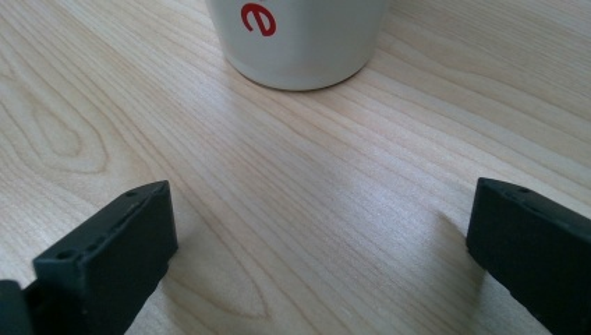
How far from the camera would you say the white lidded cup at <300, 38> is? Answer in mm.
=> approximately 95 mm
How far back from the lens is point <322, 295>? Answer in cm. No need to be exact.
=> approximately 9 cm
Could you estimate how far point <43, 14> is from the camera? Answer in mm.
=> approximately 140 mm
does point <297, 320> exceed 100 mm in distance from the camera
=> nope
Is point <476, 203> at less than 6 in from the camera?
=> yep
